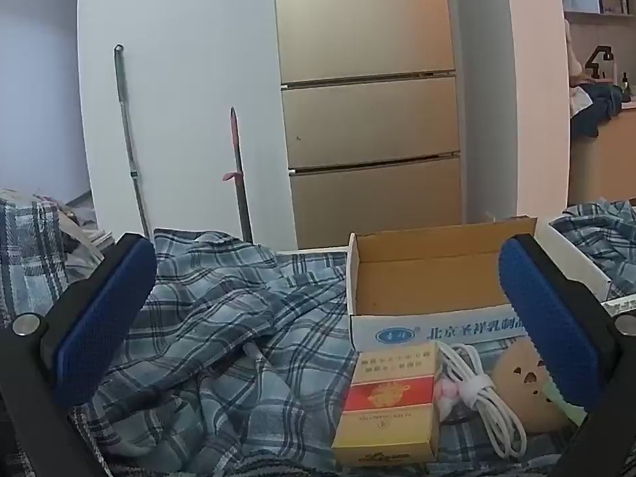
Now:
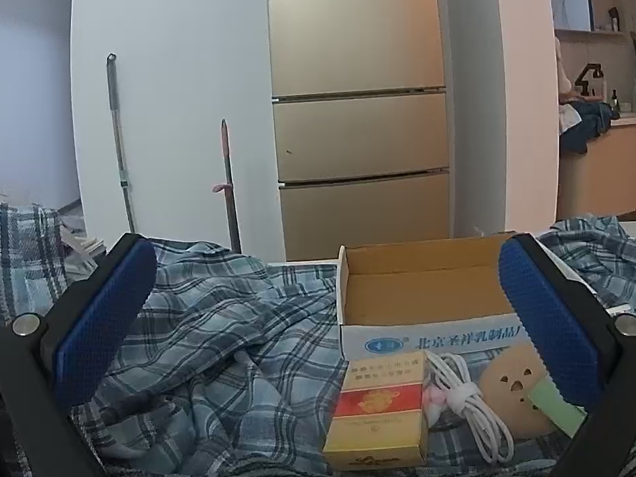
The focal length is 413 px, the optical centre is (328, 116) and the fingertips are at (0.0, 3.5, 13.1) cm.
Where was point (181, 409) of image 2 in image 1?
[187, 404]
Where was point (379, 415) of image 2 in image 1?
[389, 410]
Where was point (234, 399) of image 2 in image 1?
[243, 393]
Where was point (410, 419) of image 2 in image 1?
[420, 413]
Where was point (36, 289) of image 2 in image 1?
[36, 286]
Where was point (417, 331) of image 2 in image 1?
[428, 321]
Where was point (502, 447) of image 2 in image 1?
[515, 441]
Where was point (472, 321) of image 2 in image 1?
[484, 310]
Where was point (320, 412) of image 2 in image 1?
[330, 406]
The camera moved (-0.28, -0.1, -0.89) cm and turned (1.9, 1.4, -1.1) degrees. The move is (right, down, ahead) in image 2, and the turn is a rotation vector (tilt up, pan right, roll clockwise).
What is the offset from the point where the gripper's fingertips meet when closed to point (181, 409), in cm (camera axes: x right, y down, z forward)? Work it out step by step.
Same point in image 1: (187, 404)
Lens distortion: too large to triangulate
Depth by eye ≈ 21.2 cm
Right of the camera ≈ -9.9 cm
Down from the camera ≈ 19.7 cm
From the fingertips = (right, down, depth) - fingertips = (-9.9, 19.7, 21.2) - (0.0, 3.5, 13.1) = (-9.9, 16.2, 8.1) cm
Would closing now pinch that exact spot? no
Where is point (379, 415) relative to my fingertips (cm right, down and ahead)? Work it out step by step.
Same point in image 1: (389, 410)
Lens distortion: too large to triangulate
Depth by eye ≈ 19.6 cm
Right of the camera ≈ 3.0 cm
Down from the camera ≈ 17.7 cm
From the fingertips = (right, down, depth) - fingertips = (3.0, 17.7, 19.6) - (0.0, 3.5, 13.1) = (3.0, 14.2, 6.5) cm
Would closing now pinch that exact spot? no
